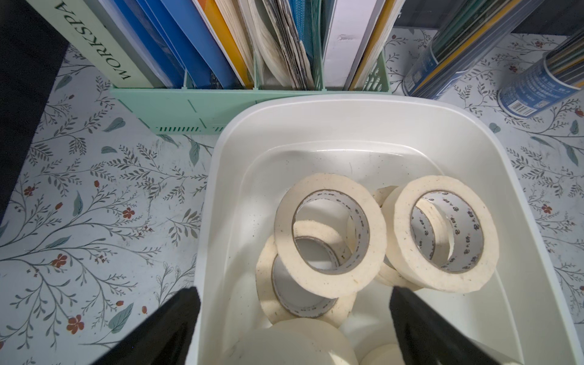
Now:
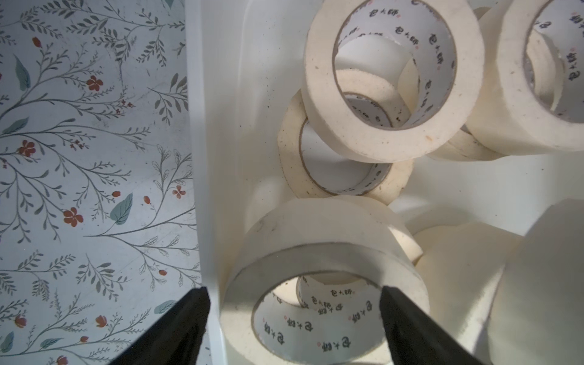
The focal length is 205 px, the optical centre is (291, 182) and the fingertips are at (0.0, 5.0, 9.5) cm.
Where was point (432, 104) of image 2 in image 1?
[359, 254]
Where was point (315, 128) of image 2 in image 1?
[282, 263]
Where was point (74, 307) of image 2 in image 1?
out of view
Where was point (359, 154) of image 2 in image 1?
[308, 290]
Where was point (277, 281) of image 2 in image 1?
out of view
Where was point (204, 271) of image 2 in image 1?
out of view
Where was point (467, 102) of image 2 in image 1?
[379, 257]
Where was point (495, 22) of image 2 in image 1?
[391, 207]
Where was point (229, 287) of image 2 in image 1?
out of view
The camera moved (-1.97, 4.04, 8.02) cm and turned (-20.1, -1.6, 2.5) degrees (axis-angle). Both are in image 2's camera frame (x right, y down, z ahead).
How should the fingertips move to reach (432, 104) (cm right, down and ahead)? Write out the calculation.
In image 1: (359, 254)
Lens distortion: small, but non-square pixels can throw off triangulation
Depth by eye ≈ 14.2 cm
Right of the camera ≈ 9.8 cm
Down from the camera ≈ -5.1 cm
Offset = (right, down, depth) − fingertips = (9.8, -5.1, 14.2) − (0.0, 5.0, 9.5) = (9.8, -10.1, 4.7) cm
Between the fingers? no
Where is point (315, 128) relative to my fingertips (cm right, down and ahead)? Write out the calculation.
In image 1: (282, 263)
Lens distortion: small, but non-square pixels can throw off triangulation
Depth by eye ≈ 15.3 cm
Right of the camera ≈ 1.8 cm
Down from the camera ≈ -3.8 cm
Offset = (right, down, depth) − fingertips = (1.8, -3.8, 15.3) − (0.0, 5.0, 9.5) = (1.8, -8.8, 5.8) cm
Between the fingers? no
